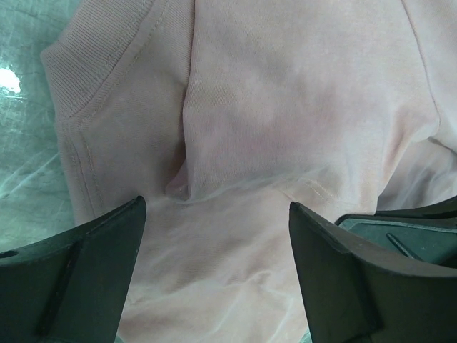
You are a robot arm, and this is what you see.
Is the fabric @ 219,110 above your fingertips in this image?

yes

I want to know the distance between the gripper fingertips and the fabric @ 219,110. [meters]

0.050

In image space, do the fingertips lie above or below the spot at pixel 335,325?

above

